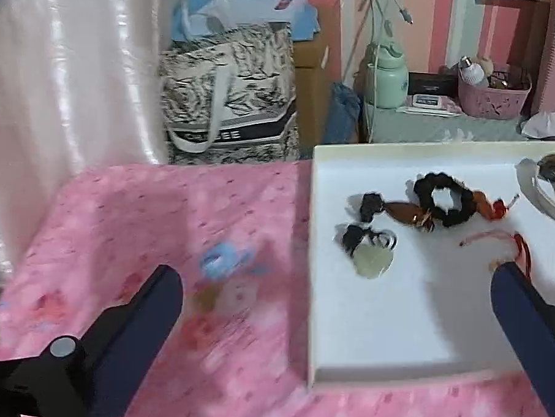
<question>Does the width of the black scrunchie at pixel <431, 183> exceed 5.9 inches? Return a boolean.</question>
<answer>False</answer>
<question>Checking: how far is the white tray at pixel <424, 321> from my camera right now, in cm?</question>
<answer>About 28.4 centimetres.</answer>
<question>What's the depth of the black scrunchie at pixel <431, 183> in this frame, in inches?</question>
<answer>About 14.7 inches.</answer>
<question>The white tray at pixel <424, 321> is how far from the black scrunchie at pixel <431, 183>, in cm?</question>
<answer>About 14.2 centimetres.</answer>
